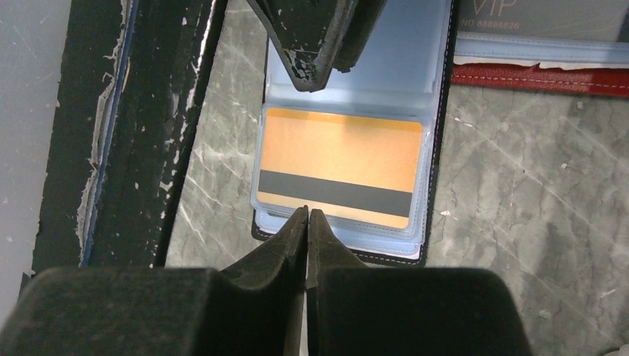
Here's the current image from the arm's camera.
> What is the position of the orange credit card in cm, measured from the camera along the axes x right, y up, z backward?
(1.1, 0.9, -17.2)
